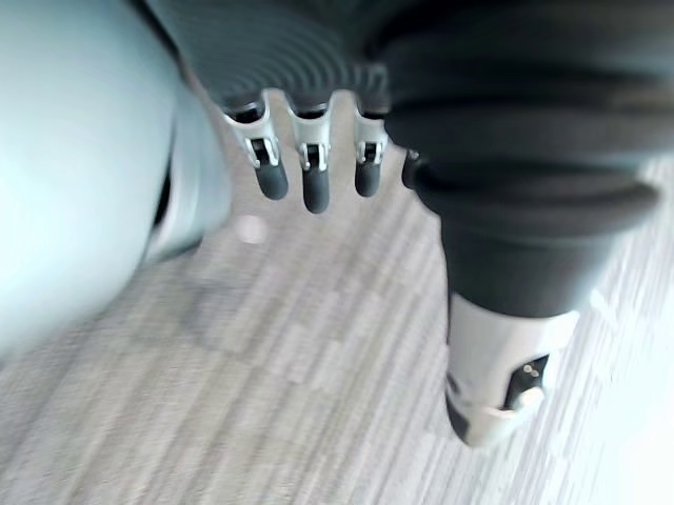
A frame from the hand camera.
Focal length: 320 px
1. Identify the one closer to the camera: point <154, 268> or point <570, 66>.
Looks like point <570, 66>.
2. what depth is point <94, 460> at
That's 53.1 cm.
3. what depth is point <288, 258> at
About 70.1 cm.
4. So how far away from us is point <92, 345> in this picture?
Around 52.3 cm.
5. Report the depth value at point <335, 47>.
The camera is 7.0 cm from point <335, 47>.
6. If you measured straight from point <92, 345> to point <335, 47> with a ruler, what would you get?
It comes to 63.6 cm.
